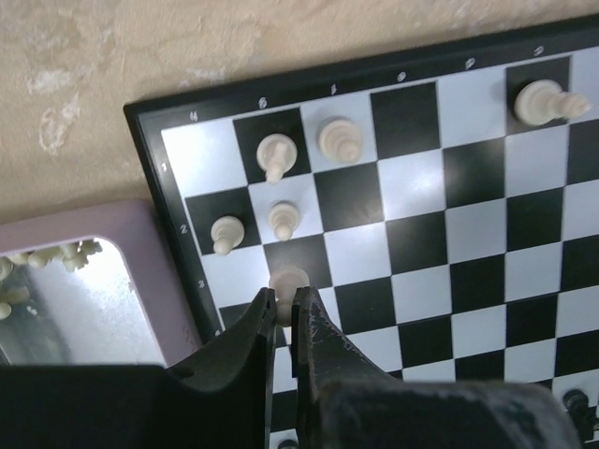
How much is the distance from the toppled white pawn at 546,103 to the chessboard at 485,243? 2.9 in
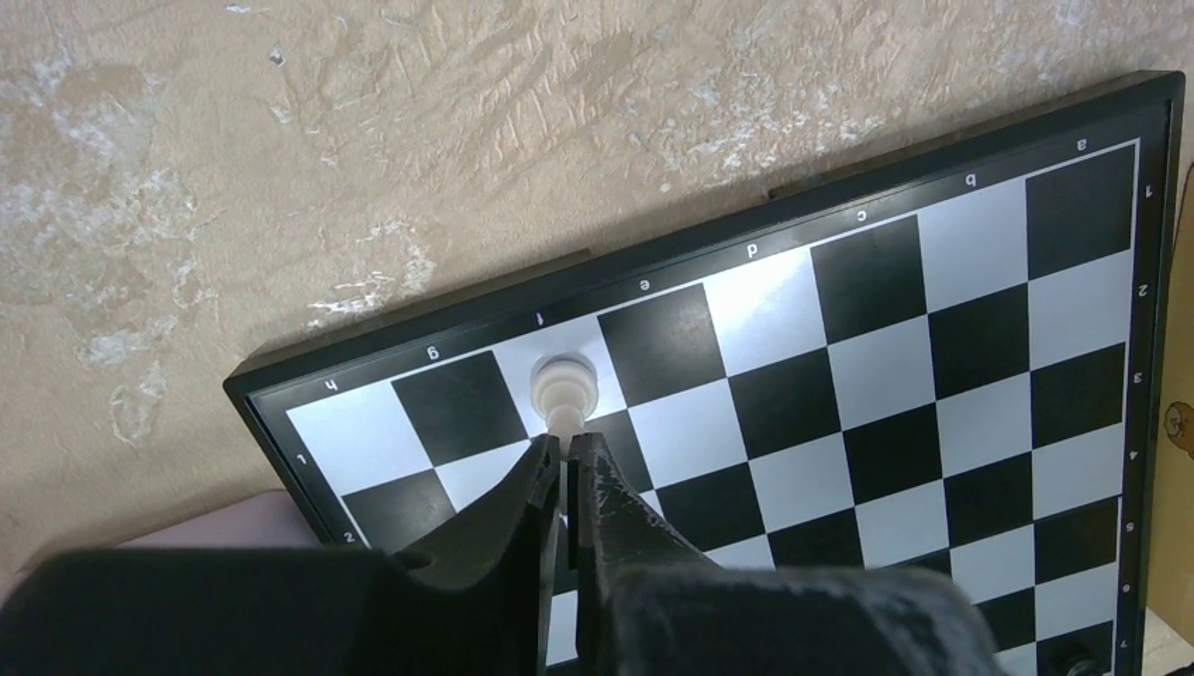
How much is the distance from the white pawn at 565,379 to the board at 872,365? 3.7 in
